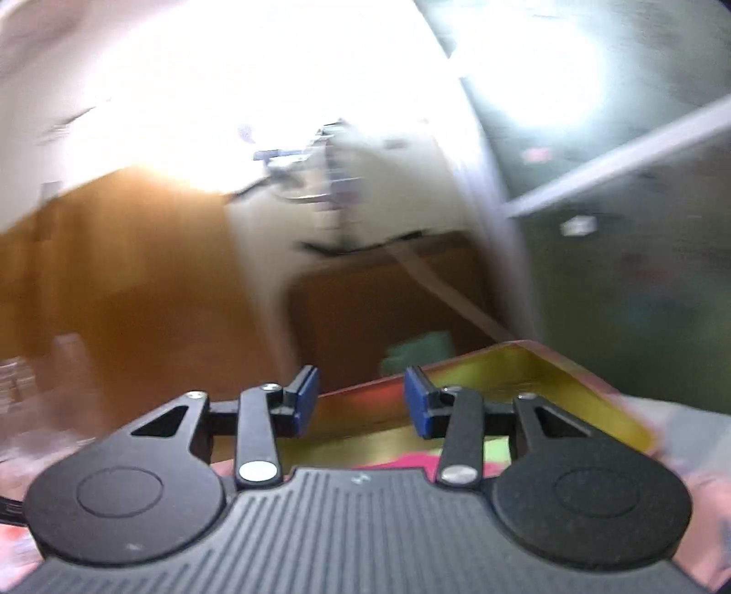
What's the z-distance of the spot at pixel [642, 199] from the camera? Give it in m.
Approximately 0.264 metres.
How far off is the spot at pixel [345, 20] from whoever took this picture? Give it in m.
Approximately 0.572 metres.
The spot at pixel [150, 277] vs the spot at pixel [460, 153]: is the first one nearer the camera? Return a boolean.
True
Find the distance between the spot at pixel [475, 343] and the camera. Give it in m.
Approximately 0.551 metres.
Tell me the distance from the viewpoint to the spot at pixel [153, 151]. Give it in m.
Approximately 0.490 metres.
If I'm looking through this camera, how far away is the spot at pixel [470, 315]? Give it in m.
Approximately 0.556 metres.
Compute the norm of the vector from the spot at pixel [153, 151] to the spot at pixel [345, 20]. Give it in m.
Approximately 0.491 metres.
